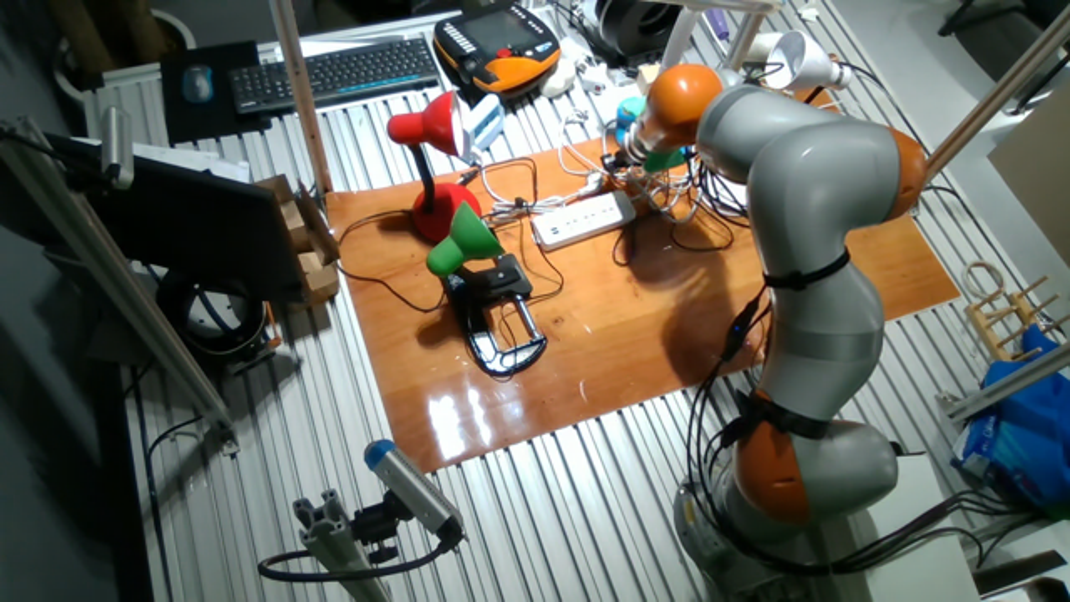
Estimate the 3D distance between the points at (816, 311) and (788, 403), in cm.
12.1
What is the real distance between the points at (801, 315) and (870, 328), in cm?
8.1
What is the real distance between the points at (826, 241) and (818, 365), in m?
0.15
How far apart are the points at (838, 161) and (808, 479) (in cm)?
38.8
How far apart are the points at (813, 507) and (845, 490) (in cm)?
4.4
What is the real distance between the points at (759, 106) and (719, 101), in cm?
7.0
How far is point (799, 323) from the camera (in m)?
0.93
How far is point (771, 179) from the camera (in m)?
0.87
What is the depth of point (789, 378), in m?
0.94
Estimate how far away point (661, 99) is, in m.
1.20
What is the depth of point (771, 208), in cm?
87.6
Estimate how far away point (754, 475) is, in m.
0.96
